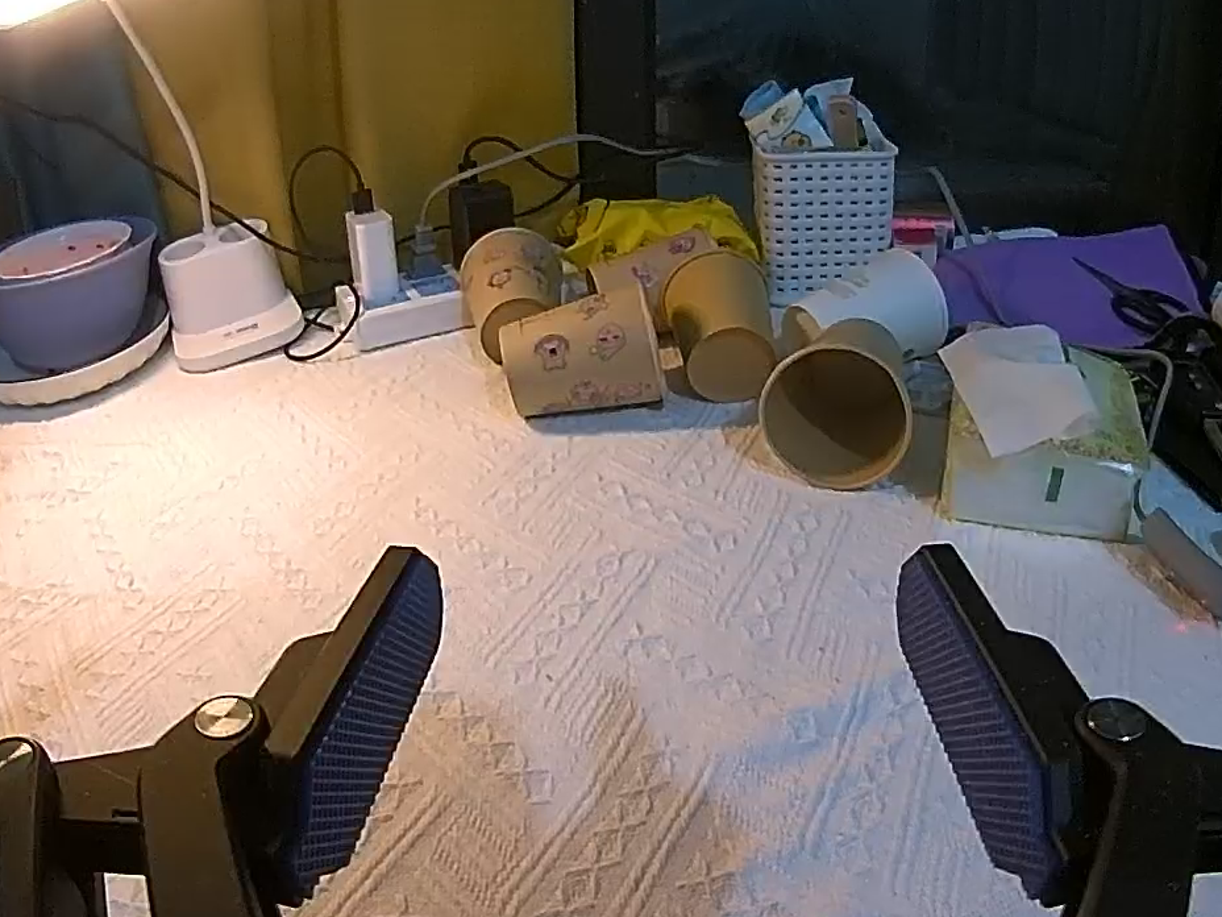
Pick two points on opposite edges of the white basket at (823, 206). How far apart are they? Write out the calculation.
Actual size ≈ 9.7 cm
Edges: (758, 226), (890, 224)
Size in the image = √((890 - 758)² + (226 - 224)²) = 132 px
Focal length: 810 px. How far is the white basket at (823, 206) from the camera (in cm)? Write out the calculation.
Distance from the camera = focal length · actual size / size in the image = 810 · 9.7 / 132 = 59.5 cm
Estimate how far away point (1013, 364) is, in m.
0.366
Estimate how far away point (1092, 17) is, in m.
0.826
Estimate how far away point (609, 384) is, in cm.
43.7
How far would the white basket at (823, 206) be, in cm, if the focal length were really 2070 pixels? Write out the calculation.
Distance from the camera = focal length · actual size / size in the image = 2070 · 9.7 / 132 = 152.1 cm
